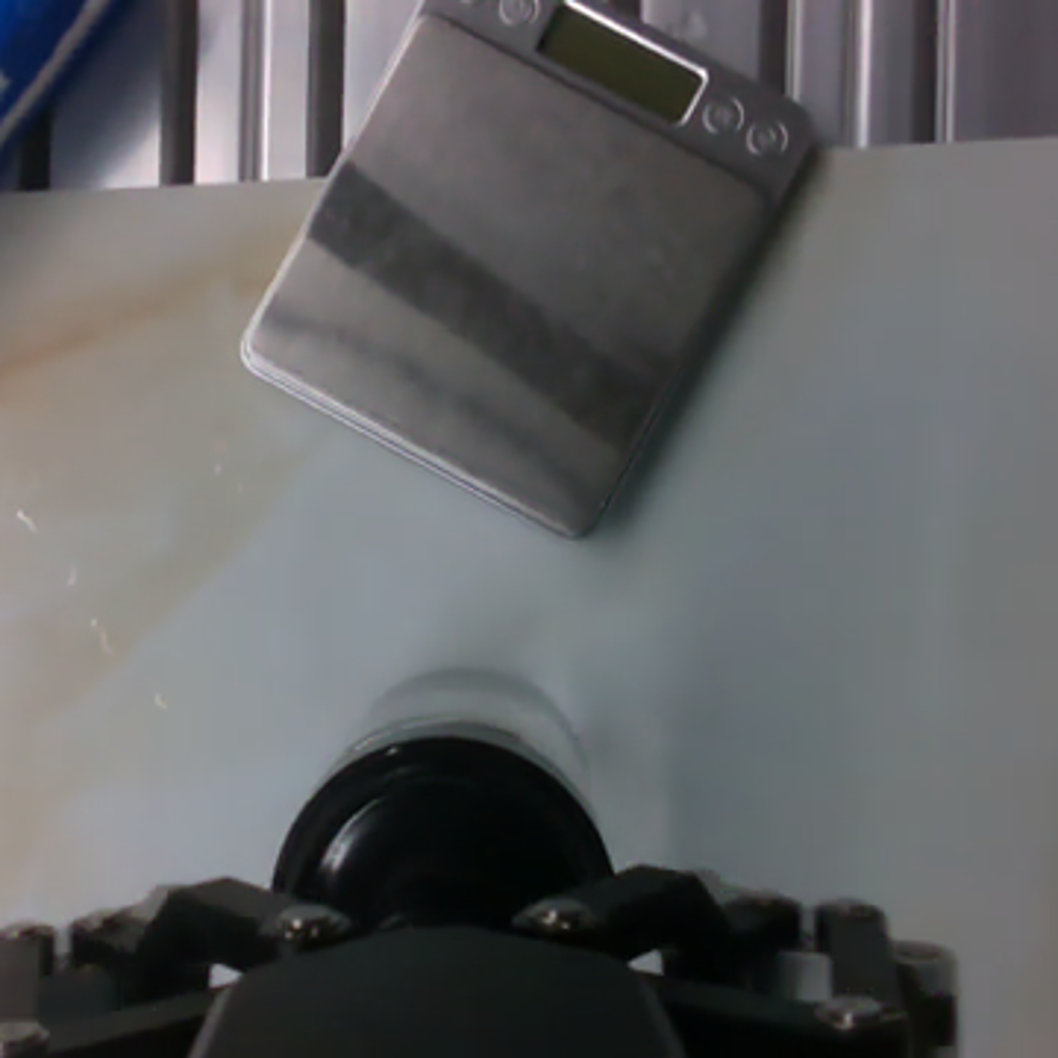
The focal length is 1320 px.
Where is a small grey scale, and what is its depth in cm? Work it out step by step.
Location: (551, 207)
Edge pixels: (352, 147), (713, 339)
Span in pixels = sqrt((713 - 352)^2 + (339 - 147)^2) = 409 px
Actual span: about 10.4 cm
Distance = focal length * actual span / span in pixels = 1320 * 10.4 / 409 = 33.6 cm
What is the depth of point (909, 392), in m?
0.346
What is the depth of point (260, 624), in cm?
35.4
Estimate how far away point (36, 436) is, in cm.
35.8
